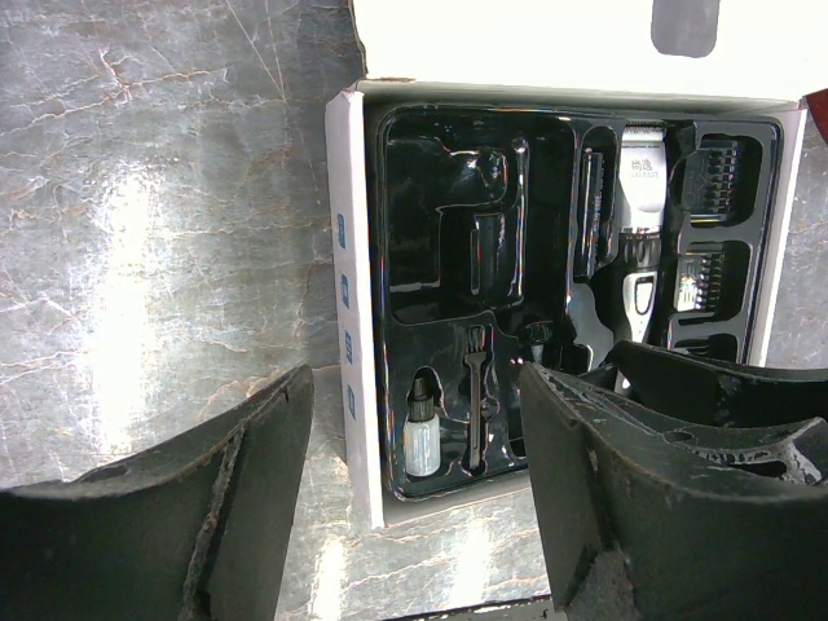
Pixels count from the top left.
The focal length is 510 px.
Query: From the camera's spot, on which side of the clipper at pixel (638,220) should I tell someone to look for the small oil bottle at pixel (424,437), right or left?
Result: left
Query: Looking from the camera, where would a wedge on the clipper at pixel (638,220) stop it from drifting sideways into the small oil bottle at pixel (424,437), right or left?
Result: left
